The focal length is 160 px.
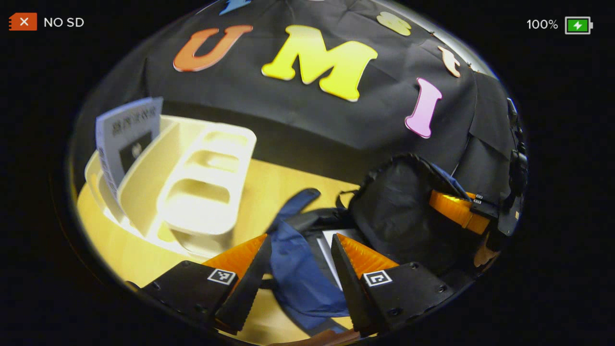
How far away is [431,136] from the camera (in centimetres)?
46.5

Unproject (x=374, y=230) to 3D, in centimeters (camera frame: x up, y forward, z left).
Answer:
(-10.8, 22.8, -11.6)

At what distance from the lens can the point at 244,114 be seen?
0.435 metres

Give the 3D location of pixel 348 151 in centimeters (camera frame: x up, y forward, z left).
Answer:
(10.0, 54.8, -15.6)

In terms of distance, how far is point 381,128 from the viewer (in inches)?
19.12

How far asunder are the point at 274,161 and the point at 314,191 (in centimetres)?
19.8

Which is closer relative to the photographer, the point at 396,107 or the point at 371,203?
the point at 371,203

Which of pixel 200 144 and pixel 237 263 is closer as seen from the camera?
pixel 237 263

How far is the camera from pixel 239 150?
246 millimetres

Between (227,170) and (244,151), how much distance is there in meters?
0.051

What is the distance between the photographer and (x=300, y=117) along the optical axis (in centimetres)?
46.6

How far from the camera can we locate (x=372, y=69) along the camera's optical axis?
14.61 inches

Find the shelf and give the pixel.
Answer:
[206,192]

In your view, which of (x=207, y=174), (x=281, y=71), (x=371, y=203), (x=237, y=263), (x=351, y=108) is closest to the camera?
(x=237, y=263)

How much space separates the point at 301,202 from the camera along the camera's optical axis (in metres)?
0.428

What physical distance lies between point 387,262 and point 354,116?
50.1cm

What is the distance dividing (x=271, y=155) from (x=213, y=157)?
335 mm

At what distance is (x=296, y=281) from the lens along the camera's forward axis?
0.661 feet
